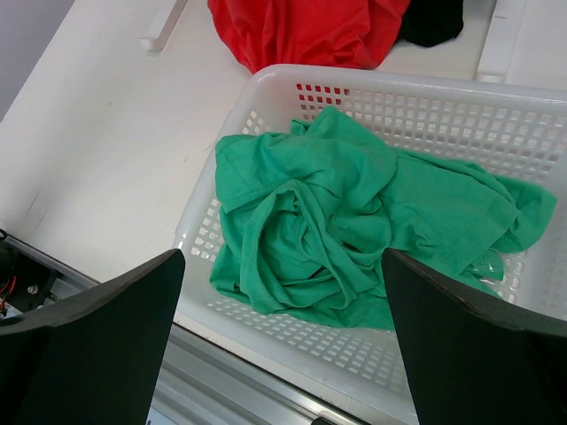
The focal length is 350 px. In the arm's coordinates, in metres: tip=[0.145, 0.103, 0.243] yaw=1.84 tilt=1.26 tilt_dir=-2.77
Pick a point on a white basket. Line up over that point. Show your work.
White basket: at (508, 128)
Going straight down, the gripper lands at: (345, 304)
Offset right in the picture ≈ 0.155 m
Offset up in the picture ≈ 0.139 m
Picture right, in the arm's axes = (cos(yaw), sin(yaw)) = (cos(1.84), sin(1.84)) = (-0.266, 0.964)
Picture up, in the arm's axes = (-sin(yaw), cos(yaw)) = (-0.964, -0.266)
Move = offset right × picture right + offset up × picture up = 0.155 × (-0.266, 0.964) + 0.139 × (-0.964, -0.266) = (-0.175, 0.112) m
New position = tip + move = (0.145, 0.103) + (-0.175, 0.112) = (-0.030, 0.215) m
Distance to move = √((-0.175)² + 0.112²) = 0.208 m
Lined up already (within 0.02 m)? 0.208 ≥ 0.02, so no
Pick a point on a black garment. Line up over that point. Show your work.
Black garment: at (431, 22)
Going straight down, the gripper lands at: (345, 304)
Offset right in the picture ≈ 0.125 m
Offset up in the picture ≈ 0.335 m
Picture right, in the arm's axes = (cos(yaw), sin(yaw)) = (cos(1.84), sin(1.84)) = (-0.266, 0.964)
Picture up, in the arm's axes = (-sin(yaw), cos(yaw)) = (-0.964, -0.266)
Move = offset right × picture right + offset up × picture up = 0.125 × (-0.266, 0.964) + 0.335 × (-0.964, -0.266) = (-0.356, 0.031) m
New position = tip + move = (0.145, 0.103) + (-0.356, 0.031) = (-0.211, 0.134) m
Distance to move = √((-0.356)² + 0.031²) = 0.357 m
Lined up already (within 0.02 m)? 0.357 ≥ 0.02, so no
